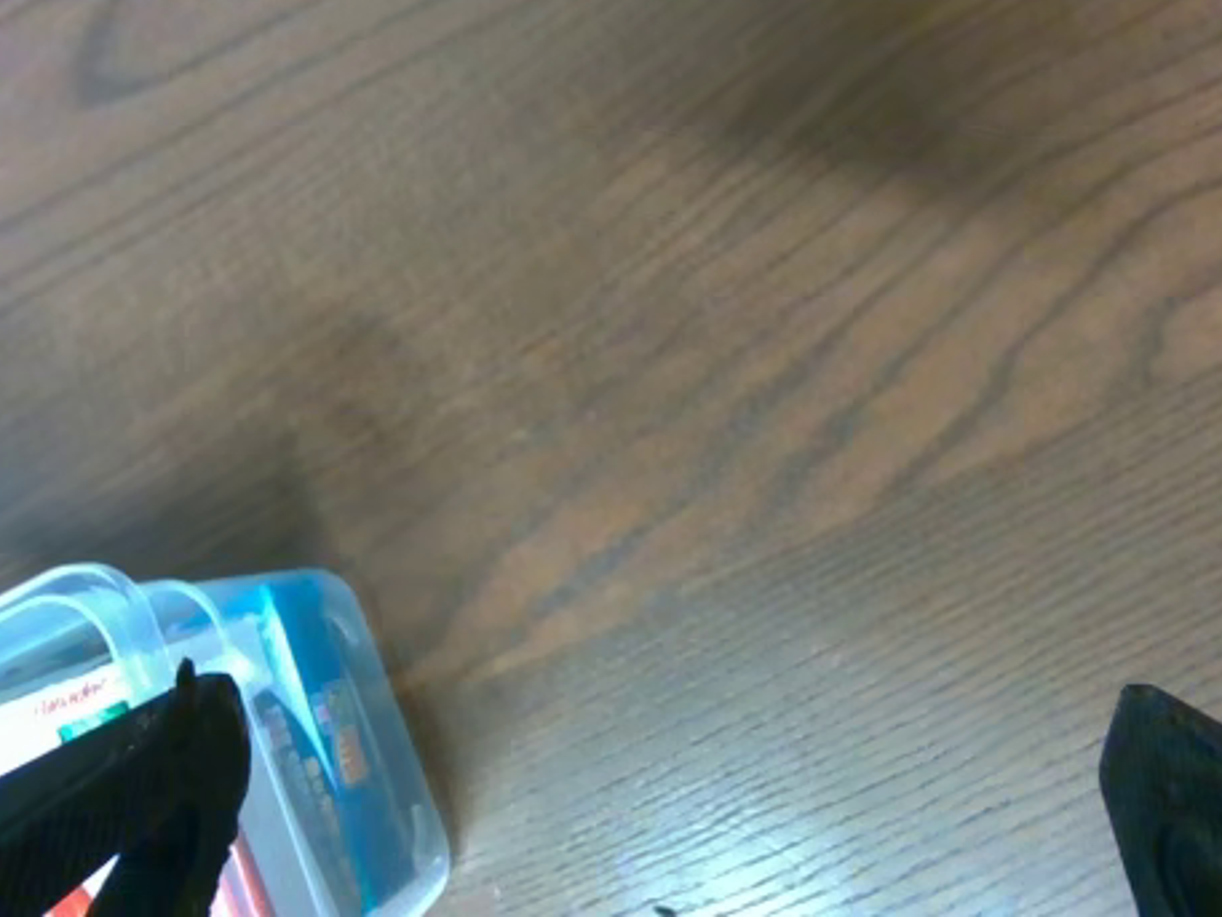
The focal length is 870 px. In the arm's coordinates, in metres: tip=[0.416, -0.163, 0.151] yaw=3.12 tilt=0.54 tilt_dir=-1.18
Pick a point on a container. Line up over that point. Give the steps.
Container: pixel (60, 653)
Spot straight below the gripper: (806, 587)
Error right in the picture ≈ -0.183 m
Error up in the picture ≈ -0.014 m
Picture right, in the arm's axes = (cos(yaw), sin(yaw)) = (cos(3.12), sin(3.12)) = (-1.000, 0.022)
Picture up, in the arm's axes = (-sin(yaw), cos(yaw)) = (-0.022, -1.000)
Move = error right × picture right + error up × picture up = -0.183 × (-1.000, 0.022) + (-0.014) × (-0.022, -1.000) = (0.183, 0.010) m
New position = tip + move = (0.416, -0.163) + (0.183, 0.010) = (0.599, -0.153) m
Length of the move = √(0.183² + 0.010²) = 0.183 m
Already lined up (within 0.02 m)? 0.183 ≥ 0.02, so no
